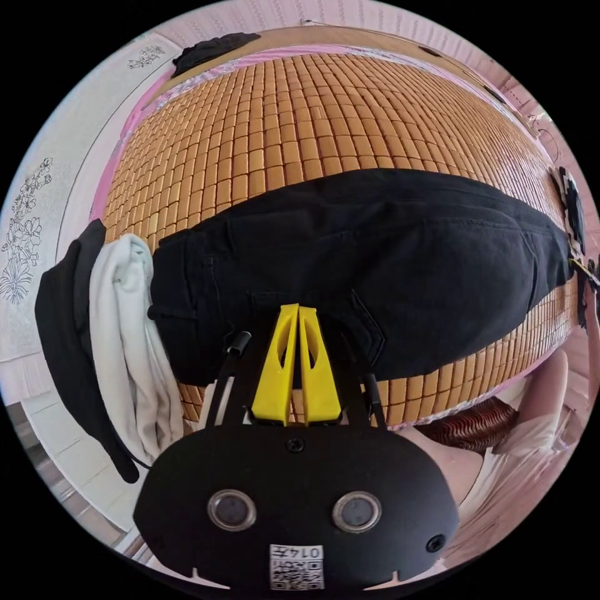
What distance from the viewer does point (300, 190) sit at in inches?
6.97

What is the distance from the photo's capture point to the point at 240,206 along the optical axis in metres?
0.182
